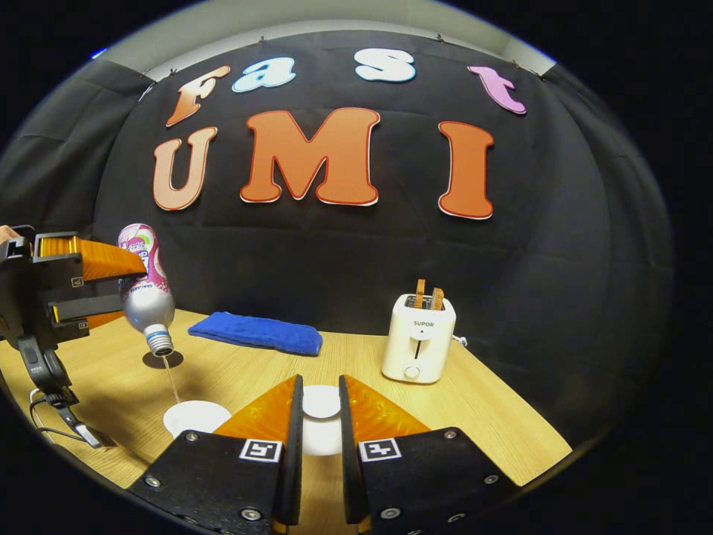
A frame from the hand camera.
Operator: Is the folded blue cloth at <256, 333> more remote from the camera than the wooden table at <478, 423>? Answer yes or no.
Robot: Yes
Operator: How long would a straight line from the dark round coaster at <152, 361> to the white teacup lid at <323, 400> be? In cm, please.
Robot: Approx. 51.0 cm
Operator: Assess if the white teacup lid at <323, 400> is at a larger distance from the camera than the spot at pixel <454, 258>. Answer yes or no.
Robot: No
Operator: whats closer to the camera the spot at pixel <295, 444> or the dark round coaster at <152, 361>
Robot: The spot at pixel <295, 444>
